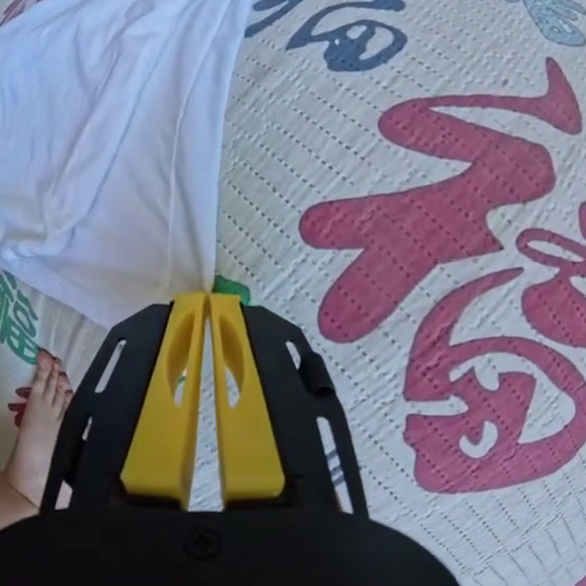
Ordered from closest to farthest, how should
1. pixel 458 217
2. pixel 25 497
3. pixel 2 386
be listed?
pixel 458 217
pixel 25 497
pixel 2 386

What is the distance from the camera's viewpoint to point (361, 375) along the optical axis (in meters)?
0.167

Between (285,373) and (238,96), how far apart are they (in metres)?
0.167

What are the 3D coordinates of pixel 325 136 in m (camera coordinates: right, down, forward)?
(0.021, -0.085, 0.162)

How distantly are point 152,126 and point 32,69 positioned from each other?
0.227 metres

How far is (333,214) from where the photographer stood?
0.539ft

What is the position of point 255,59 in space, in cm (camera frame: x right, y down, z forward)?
(-1.5, -14.6, 16.6)

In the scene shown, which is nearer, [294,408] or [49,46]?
[294,408]

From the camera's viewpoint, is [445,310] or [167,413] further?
[445,310]

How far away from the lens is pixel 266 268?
17.3 cm

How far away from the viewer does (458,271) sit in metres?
0.154

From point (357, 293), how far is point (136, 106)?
0.649 feet

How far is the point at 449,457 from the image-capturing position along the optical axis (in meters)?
0.160

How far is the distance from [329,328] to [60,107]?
0.294 metres

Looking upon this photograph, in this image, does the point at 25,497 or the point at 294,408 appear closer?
the point at 294,408

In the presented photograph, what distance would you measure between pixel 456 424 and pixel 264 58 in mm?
240

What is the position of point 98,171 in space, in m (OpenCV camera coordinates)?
(-0.139, -0.094, 0.191)

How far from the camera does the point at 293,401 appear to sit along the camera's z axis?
3.05 inches

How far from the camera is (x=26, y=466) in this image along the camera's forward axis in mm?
201

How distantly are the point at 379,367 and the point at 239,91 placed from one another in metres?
0.178

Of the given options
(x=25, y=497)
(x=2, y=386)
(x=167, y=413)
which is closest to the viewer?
(x=167, y=413)

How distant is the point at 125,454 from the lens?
0.056m

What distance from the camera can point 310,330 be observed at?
0.171m
